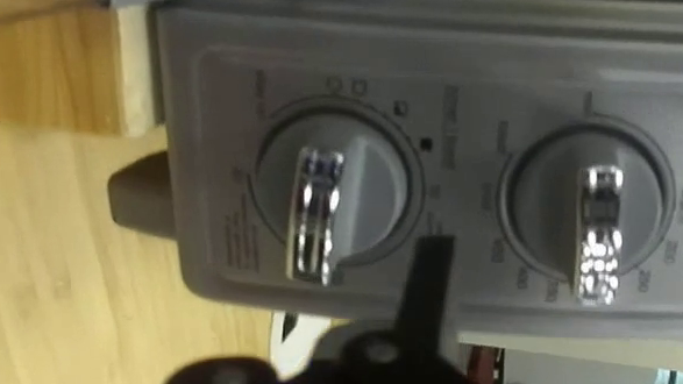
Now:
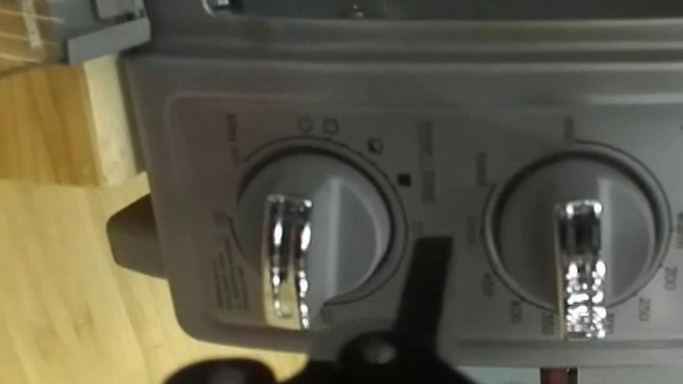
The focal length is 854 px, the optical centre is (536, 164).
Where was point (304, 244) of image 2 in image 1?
[333, 203]
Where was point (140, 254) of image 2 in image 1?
[139, 213]
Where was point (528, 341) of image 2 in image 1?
[531, 308]
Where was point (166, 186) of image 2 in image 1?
[186, 140]
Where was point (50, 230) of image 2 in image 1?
[37, 188]
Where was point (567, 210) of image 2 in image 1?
[590, 175]
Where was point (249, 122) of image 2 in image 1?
[278, 80]
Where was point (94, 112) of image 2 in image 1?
[122, 61]
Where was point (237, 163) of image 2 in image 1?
[262, 119]
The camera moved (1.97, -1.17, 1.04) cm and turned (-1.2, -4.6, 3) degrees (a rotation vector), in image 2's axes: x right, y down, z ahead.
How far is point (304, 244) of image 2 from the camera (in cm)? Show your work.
Same point in image 1: (333, 203)
Lens distortion: small
With the camera's turn undone = (333, 203) rotated by (1.2, 4.6, -3) degrees = (406, 193)
Disparity in x = 406 - 304 = 102 px
Pixels from centre = 406 - 536 = -130 px
Depth = (focal length · move right - pixels from centre · move ahead) / disparity = (854 · 1.97 - (-130) · 1.04) / 102 = (1682.38 - (-135.2)) / 102 = 1817.58 / 102 = 17.8 cm
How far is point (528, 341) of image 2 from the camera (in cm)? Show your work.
Same point in image 1: (531, 308)
Lens distortion: small
With the camera's turn undone = (531, 308) rotated by (1.2, 4.6, -3) degrees = (607, 288)
Disparity in x = 607 - 528 = 79 px
Pixels from centre = 607 - 536 = 71 px
Depth = (focal length · move right - pixels from centre · move ahead) / disparity = (854 · 1.97 - 71 · 1.04) / 79 = (1682.38 - 73.84) / 79 = 1608.54 / 79 = 20.4 cm
